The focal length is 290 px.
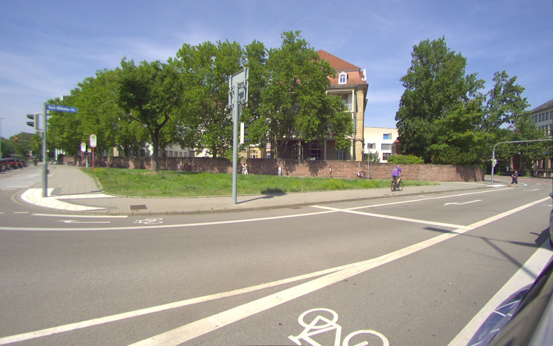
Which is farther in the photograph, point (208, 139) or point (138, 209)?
point (208, 139)

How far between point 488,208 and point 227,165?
3550cm

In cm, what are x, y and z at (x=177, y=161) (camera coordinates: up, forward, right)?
(124, 4742, -1586)

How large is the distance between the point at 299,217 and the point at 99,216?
6097 millimetres

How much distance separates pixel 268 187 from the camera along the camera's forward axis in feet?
53.4

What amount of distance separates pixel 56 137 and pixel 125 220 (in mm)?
64600

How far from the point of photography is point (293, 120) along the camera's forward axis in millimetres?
38435

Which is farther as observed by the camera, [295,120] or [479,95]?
[479,95]

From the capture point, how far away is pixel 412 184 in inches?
1013

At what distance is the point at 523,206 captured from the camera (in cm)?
1305

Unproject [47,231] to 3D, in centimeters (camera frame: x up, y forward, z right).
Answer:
(-135, 652, -515)

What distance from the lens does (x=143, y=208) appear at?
9.74 metres

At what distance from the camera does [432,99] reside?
154 feet

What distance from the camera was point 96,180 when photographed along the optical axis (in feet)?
56.6

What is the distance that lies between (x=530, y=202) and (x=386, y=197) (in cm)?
684

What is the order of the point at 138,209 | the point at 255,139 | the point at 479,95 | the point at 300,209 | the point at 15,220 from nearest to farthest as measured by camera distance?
the point at 15,220, the point at 138,209, the point at 300,209, the point at 255,139, the point at 479,95

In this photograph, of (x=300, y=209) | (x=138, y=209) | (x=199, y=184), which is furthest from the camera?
(x=199, y=184)

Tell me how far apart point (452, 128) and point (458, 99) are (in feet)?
24.9

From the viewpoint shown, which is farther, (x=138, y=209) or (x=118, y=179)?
(x=118, y=179)

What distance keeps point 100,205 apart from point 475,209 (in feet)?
47.4

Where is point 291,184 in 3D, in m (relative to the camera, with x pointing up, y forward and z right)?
(-0.89, 18.50, 1.18)

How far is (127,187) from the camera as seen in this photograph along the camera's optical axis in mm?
13942

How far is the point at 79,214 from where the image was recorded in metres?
8.74
